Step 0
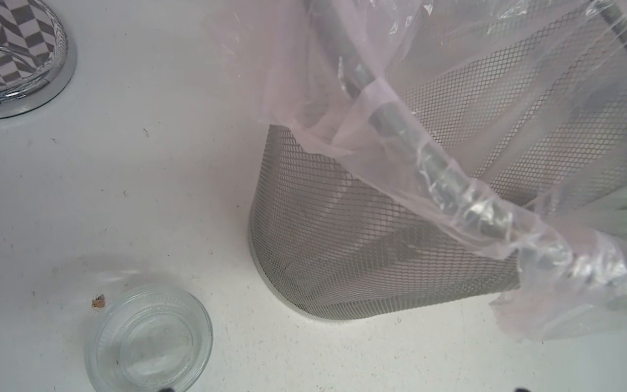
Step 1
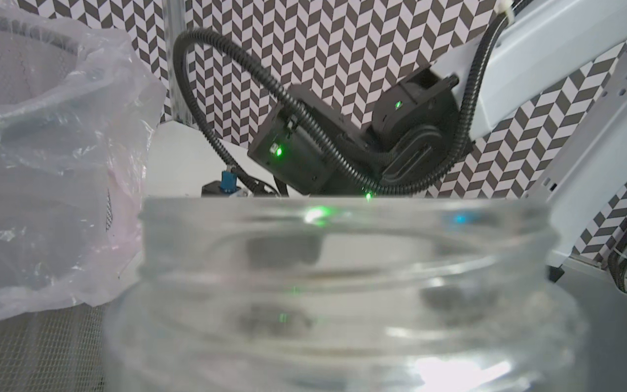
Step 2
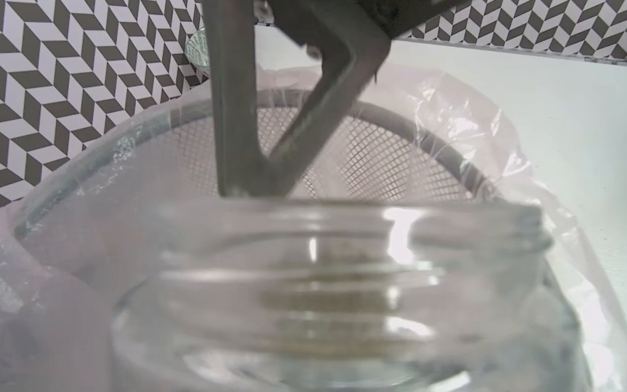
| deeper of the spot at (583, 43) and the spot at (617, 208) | The spot at (583, 43) |
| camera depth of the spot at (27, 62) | 364 millimeters |
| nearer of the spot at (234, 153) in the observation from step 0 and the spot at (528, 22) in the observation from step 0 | The spot at (528, 22) in the observation from step 0 |
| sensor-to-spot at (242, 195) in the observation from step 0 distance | 379 millimeters |
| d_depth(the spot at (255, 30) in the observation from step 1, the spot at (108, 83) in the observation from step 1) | 511 millimeters |
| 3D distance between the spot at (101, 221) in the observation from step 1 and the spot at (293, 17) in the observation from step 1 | 576 millimeters |
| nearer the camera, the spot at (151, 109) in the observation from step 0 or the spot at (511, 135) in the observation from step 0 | The spot at (511, 135) in the observation from step 0 |
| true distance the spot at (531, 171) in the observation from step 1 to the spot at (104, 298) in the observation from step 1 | 648 millimeters |
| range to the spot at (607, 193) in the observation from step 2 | 398 millimeters |
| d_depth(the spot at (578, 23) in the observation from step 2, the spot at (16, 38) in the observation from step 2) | 177 millimeters |
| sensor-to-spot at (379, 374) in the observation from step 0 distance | 350 millimeters |
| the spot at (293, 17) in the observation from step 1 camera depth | 650 millimeters |
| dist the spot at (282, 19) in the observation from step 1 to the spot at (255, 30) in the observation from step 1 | 67 millimeters |
